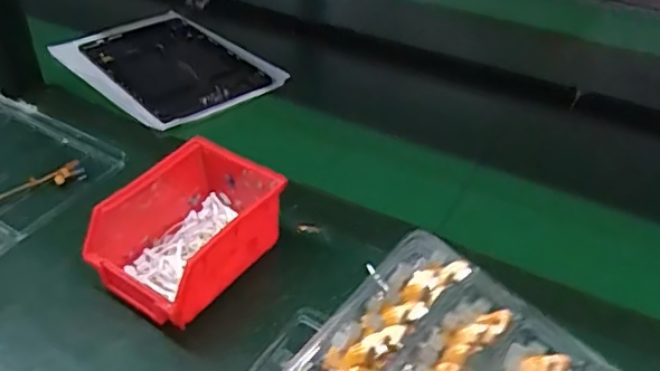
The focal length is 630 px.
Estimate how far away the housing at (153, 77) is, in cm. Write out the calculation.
Endpoints: (47, 47), (290, 76)
Actual span ≈ 32.0 cm
Span in the image = √((290 - 47)² + (76 - 47)²) = 245 px
Depth = focal length × actual span / span in the image = 630 × 32.0 / 245 = 82.3 cm
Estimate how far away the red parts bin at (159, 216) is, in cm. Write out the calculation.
Endpoints: (113, 294), (256, 163)
Actual span ≈ 16.3 cm
Span in the image = √((256 - 113)² + (294 - 163)²) = 194 px
Depth = focal length × actual span / span in the image = 630 × 16.3 / 194 = 52.9 cm
